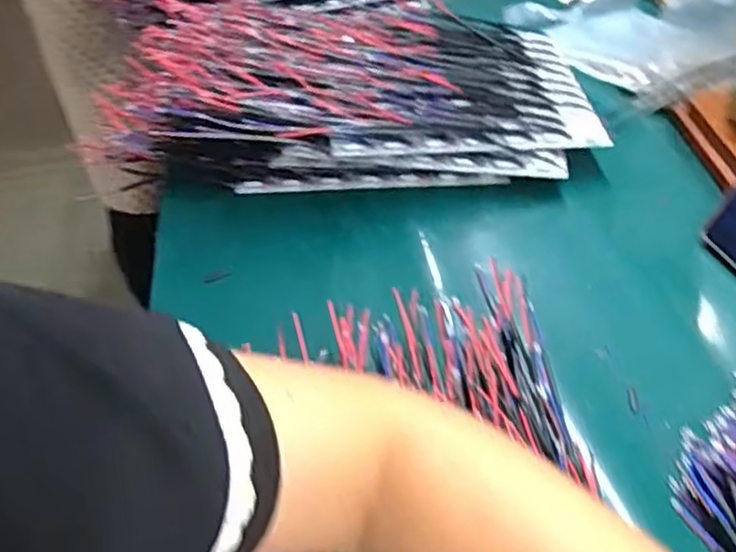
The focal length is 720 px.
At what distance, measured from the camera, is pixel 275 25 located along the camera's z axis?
67.5 centimetres

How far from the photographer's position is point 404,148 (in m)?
0.596

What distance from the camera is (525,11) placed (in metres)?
0.848

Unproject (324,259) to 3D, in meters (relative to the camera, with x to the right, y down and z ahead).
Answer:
(-0.036, -0.015, 0.630)

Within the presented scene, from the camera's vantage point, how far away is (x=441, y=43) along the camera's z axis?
26.01 inches

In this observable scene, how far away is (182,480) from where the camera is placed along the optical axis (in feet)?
0.653

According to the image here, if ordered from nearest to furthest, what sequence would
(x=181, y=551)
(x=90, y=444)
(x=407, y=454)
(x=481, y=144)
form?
(x=90, y=444)
(x=181, y=551)
(x=407, y=454)
(x=481, y=144)

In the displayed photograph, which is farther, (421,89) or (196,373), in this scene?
(421,89)

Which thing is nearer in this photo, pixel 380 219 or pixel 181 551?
pixel 181 551

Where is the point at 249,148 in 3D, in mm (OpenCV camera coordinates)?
(-103, -113, 639)

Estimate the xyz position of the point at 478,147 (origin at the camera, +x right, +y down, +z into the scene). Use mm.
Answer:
(95, -110, 604)

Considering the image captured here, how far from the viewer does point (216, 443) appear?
21.2cm

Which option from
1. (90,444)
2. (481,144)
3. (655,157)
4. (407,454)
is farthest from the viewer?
(655,157)

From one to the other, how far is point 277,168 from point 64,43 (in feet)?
2.012

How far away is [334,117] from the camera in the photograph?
0.590 meters

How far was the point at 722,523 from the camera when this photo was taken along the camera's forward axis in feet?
1.281

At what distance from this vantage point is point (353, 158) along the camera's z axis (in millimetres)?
612

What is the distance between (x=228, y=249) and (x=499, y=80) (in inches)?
11.28

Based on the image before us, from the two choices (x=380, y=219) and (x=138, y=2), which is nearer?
(x=380, y=219)

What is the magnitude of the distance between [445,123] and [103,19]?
0.633 meters

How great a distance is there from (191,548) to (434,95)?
481mm

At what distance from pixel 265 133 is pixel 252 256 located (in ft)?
0.360

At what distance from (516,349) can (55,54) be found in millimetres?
914
